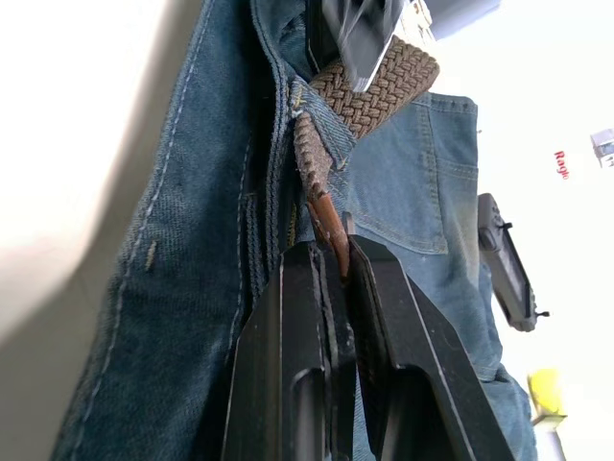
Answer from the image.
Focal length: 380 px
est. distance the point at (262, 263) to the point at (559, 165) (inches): 25.6
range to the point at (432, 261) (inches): 11.3
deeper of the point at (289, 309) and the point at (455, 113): point at (455, 113)
